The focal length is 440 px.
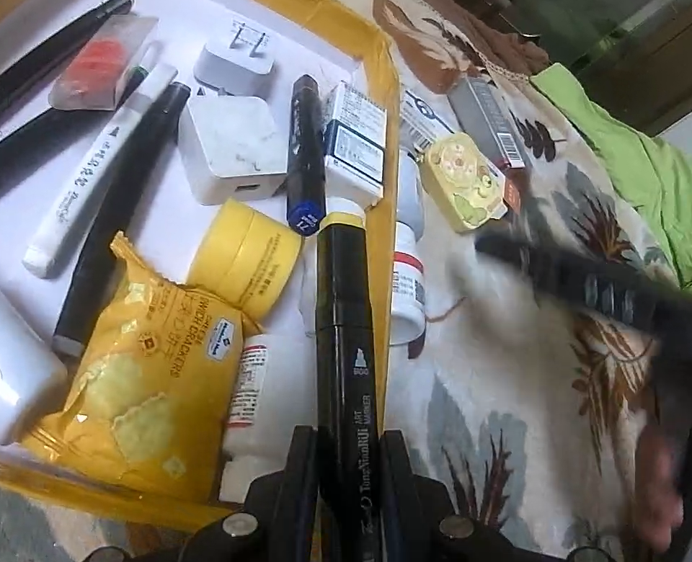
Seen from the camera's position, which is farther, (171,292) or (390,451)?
(171,292)

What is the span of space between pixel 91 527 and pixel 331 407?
95 millimetres

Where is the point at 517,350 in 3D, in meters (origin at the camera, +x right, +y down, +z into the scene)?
(0.118, 0.046, 0.285)

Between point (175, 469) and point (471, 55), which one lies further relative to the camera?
point (471, 55)

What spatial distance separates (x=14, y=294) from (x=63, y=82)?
95 mm

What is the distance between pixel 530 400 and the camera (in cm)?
27.2

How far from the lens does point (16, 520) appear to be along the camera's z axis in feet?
0.326

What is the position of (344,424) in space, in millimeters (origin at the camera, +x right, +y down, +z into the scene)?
(0, 36, 108)

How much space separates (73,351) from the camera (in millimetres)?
126

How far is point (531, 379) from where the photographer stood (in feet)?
0.925

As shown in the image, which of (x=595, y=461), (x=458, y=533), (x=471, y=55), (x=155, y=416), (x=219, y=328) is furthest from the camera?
(x=471, y=55)

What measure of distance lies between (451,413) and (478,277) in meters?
0.104

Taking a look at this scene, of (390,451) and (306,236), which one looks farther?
(306,236)

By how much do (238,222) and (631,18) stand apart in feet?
3.690

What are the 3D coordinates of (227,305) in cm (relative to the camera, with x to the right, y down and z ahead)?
(-4.1, 0.8, 15.0)

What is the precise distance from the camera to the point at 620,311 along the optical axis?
146 mm

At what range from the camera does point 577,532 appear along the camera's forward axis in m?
0.245

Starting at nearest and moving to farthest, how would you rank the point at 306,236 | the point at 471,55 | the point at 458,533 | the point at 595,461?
1. the point at 458,533
2. the point at 306,236
3. the point at 595,461
4. the point at 471,55

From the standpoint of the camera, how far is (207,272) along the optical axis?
0.149m

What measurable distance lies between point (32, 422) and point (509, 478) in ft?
0.798

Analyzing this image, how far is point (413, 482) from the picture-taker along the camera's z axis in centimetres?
9.0

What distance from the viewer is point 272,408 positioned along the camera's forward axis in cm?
13.9

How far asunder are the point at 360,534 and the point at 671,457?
15.5 cm
